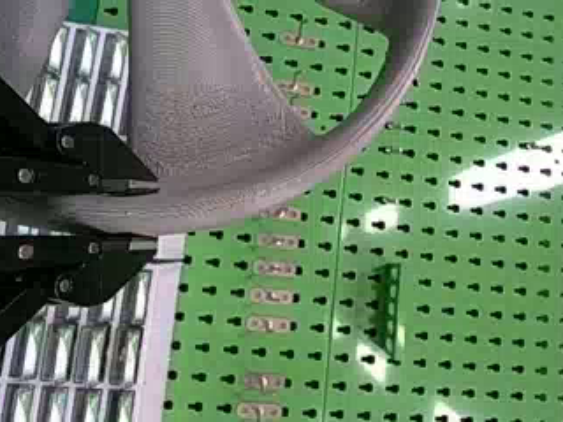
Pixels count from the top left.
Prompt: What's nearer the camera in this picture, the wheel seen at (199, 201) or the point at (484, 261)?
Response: wheel seen at (199, 201)

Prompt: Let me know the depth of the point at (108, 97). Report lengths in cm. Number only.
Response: 56.2

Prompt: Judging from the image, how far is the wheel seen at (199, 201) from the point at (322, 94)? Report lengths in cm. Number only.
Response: 65.4

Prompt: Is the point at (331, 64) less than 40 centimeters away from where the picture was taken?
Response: no

